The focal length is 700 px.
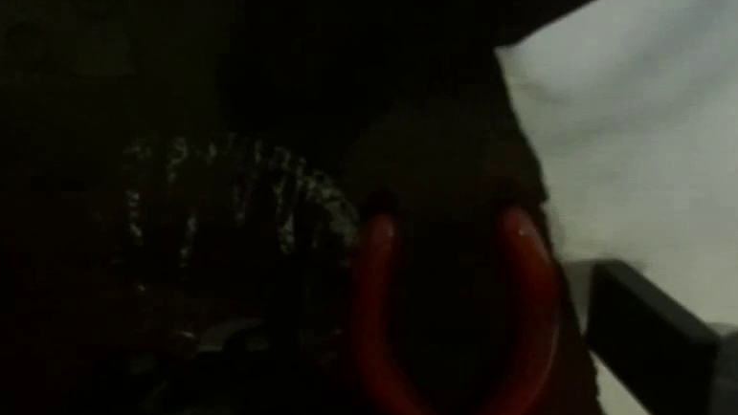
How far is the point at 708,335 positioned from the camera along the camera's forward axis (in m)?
0.128

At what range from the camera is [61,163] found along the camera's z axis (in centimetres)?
14.9

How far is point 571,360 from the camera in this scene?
18.2 cm

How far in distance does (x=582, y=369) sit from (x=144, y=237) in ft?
0.376

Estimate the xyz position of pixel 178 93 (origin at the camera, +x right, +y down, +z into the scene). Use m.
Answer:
(-0.038, -0.023, 0.138)

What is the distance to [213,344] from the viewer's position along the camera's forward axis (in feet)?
0.587

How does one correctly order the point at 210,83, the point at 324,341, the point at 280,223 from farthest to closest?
the point at 324,341 > the point at 280,223 > the point at 210,83

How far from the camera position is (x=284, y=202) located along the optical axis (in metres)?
0.153

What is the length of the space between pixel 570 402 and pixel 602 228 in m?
0.059

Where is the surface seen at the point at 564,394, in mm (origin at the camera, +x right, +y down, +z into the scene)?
(51, 49, 190)

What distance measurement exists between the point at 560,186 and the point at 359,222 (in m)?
0.043

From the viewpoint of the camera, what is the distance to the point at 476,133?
14.2cm

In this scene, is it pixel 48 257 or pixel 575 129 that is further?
pixel 48 257

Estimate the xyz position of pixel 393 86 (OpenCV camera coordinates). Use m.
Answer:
(0.005, -0.023, 0.136)

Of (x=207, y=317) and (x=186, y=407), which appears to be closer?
(x=186, y=407)

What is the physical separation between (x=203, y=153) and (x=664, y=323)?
0.096 m

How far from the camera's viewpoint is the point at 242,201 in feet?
0.503

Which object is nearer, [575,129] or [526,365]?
[575,129]

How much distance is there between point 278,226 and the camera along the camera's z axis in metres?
0.157

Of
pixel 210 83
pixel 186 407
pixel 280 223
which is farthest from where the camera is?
pixel 280 223

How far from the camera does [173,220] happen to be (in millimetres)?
157

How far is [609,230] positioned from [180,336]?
0.353 feet
